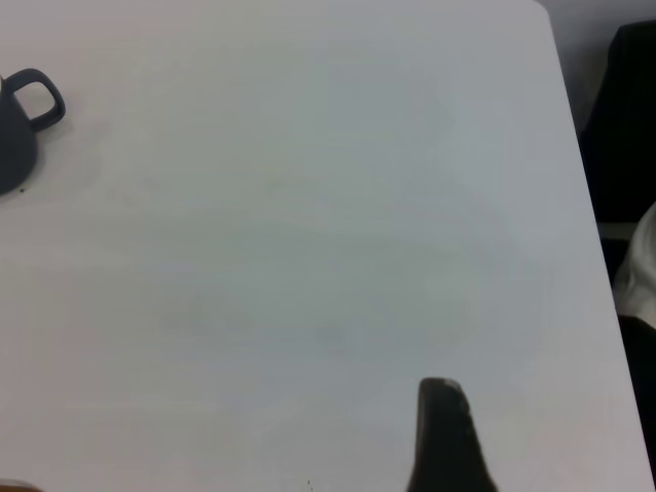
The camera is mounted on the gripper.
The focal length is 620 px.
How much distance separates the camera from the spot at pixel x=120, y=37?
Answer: ~64.7 centimeters
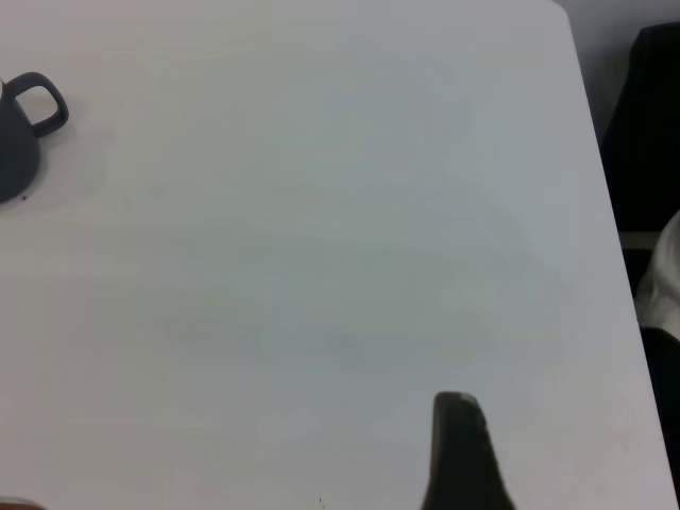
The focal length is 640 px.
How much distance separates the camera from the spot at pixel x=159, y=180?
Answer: ~56.3 centimeters
